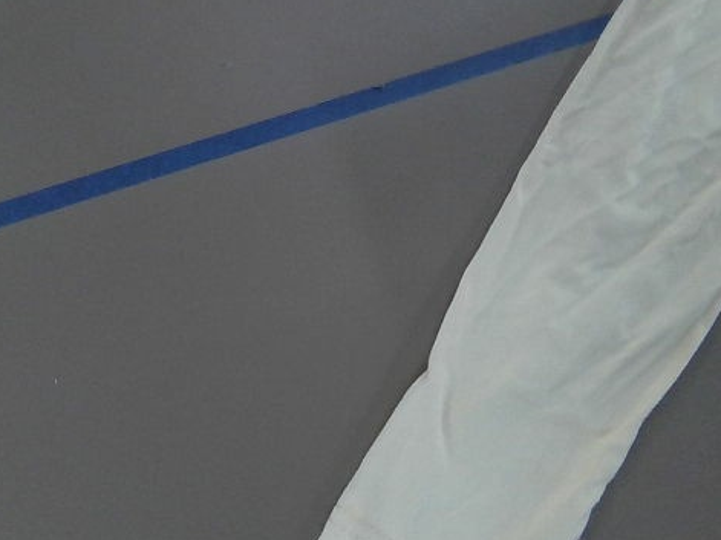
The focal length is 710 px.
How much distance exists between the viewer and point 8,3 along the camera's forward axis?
0.964 feet

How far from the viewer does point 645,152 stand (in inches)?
12.77

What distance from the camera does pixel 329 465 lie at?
0.29 meters

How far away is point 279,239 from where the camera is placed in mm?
298

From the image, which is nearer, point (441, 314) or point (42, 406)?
point (42, 406)

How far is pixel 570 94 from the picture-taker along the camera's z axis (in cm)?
32.4

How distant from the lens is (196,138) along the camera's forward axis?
0.30 metres

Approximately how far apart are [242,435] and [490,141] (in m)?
0.17

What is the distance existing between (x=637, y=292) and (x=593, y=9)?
0.435 ft

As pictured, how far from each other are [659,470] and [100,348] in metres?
0.24

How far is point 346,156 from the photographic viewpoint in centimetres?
30.8

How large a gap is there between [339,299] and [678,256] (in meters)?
0.15

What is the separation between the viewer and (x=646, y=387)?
1.006ft

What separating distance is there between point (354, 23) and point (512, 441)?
0.629 ft

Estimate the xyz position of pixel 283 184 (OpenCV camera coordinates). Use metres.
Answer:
(-0.032, -0.036, 0.301)

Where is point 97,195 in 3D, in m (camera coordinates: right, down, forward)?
(-0.107, -0.031, 0.288)

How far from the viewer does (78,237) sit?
0.933ft

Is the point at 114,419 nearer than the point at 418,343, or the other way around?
the point at 114,419

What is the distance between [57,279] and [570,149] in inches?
8.81

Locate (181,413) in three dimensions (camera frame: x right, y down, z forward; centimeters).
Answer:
(-7.2, 5.8, 28.1)

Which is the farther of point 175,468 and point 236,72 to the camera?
point 236,72
